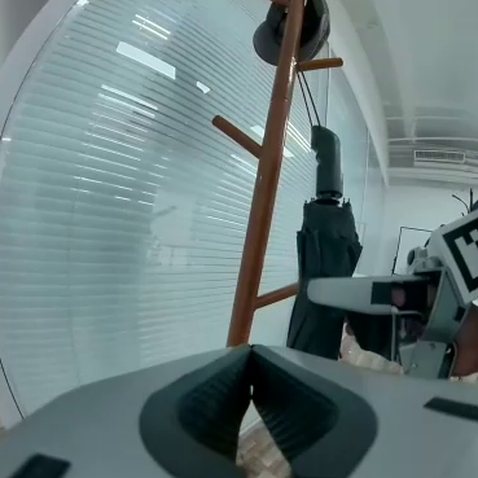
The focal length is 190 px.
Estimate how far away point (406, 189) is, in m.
2.773
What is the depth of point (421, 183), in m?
2.598
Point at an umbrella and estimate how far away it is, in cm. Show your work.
Location: (328, 239)
Edges: (297, 238), (361, 247)
Apparent size = sqrt((361 - 297)^2 + (247 - 238)^2) = 65 px
Actual size: about 6.8 cm
Distance = focal length * actual size / apparent size = 190 * 6.8 / 65 = 19.9 cm
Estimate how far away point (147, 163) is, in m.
0.367
